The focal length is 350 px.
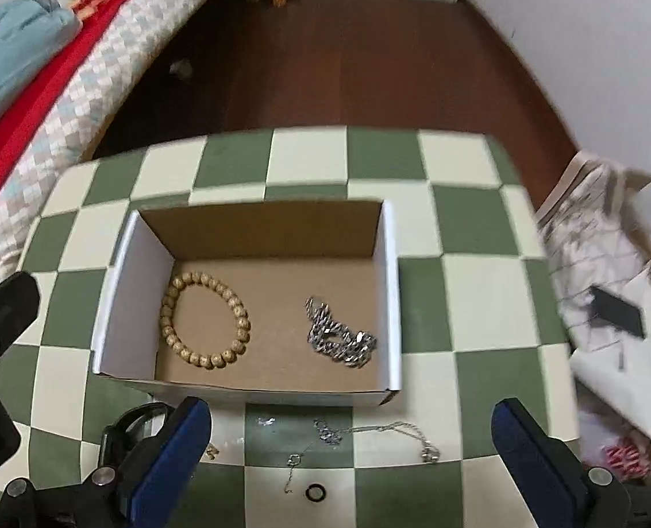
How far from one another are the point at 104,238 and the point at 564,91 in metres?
1.32

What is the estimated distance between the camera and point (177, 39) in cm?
147.8

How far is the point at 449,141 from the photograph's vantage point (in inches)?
13.87

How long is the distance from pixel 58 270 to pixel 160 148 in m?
0.18

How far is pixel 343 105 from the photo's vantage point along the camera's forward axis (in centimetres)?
107.6

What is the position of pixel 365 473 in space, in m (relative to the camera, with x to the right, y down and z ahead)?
(0.026, 0.141, 0.208)

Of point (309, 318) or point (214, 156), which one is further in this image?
point (214, 156)

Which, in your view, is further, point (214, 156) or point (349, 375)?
point (214, 156)

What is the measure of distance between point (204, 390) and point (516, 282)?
0.834 ft

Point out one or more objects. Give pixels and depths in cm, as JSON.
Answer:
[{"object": "cardboard box", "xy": [261, 308], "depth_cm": 26.9}, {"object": "checkered table", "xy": [473, 314], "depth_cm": 26.0}]

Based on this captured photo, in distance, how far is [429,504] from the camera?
0.19 meters

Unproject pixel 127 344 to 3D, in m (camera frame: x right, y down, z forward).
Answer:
(-0.137, 0.051, 0.212)

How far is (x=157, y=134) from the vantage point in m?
1.07

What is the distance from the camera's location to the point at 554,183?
91.0 centimetres

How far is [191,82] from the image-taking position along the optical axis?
1223 millimetres

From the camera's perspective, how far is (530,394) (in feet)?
0.74

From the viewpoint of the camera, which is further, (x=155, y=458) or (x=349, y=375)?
(x=349, y=375)

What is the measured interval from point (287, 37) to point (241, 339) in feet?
5.13
